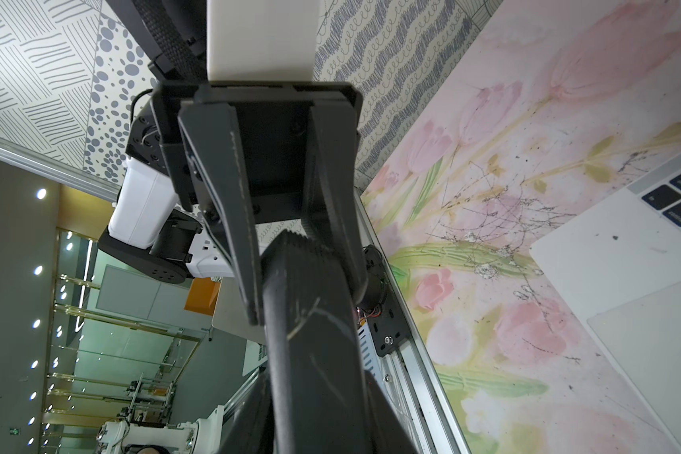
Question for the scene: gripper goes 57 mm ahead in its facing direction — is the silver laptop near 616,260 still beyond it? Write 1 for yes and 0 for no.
1
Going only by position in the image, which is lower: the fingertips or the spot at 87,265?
the fingertips
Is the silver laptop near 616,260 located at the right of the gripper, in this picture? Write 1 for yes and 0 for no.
1
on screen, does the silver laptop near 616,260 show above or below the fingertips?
above
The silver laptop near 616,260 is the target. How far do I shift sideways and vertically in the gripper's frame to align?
270 mm right, then 40 mm down
